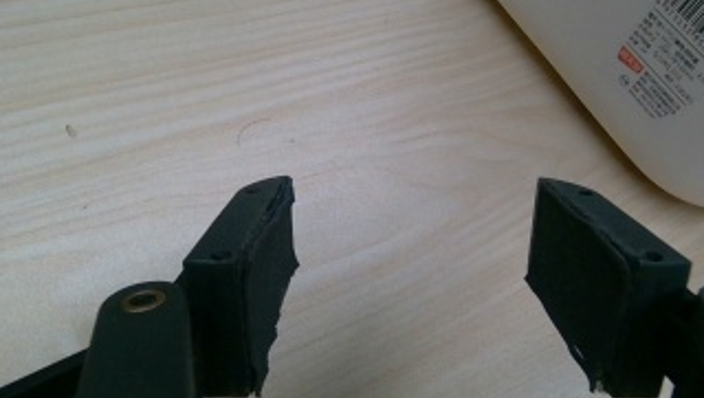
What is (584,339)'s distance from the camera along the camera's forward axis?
8.2 centimetres

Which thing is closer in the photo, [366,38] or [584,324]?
[584,324]

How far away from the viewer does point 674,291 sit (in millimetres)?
69

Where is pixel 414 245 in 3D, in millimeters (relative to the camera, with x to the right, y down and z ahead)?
(20, 14, 147)

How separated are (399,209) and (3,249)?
0.372 ft

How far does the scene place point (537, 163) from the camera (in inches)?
6.56

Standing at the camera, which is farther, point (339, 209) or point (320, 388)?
point (339, 209)

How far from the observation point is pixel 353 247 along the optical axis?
14.5 cm

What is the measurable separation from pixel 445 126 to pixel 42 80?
0.139m

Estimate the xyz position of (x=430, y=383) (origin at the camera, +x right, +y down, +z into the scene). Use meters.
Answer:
(0.021, 0.049, 0.128)

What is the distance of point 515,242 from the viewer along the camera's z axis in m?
0.151

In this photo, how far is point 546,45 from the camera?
175 millimetres

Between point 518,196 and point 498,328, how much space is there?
0.047 meters

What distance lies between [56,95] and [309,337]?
0.384 ft

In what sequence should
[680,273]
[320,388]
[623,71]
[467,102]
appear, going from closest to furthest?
[680,273]
[320,388]
[623,71]
[467,102]

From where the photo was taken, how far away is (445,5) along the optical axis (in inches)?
8.00

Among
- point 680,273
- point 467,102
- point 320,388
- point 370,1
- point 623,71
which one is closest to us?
point 680,273

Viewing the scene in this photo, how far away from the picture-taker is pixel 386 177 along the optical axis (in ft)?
0.519

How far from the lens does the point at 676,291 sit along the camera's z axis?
6.9 cm

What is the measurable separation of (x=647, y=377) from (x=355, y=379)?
73 millimetres

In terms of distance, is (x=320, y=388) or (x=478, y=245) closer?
(x=320, y=388)

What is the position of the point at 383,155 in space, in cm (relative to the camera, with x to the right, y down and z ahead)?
(1.1, -1.5, 16.2)

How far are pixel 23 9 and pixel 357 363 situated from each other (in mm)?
175
